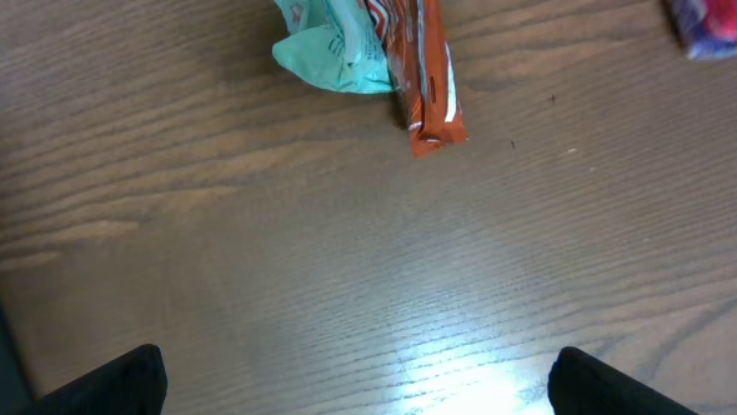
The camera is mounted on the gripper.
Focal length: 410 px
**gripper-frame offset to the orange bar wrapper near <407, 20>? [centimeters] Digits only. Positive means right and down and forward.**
3.2, -7.6, 19.3

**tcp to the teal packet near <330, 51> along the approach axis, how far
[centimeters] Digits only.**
17.3

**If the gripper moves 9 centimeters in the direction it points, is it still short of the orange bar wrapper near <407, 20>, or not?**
Yes

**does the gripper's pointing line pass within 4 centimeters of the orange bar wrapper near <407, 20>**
No

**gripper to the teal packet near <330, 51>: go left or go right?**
left

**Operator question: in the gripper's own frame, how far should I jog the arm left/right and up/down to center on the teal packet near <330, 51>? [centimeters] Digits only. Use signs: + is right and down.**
-1.2, -6.0

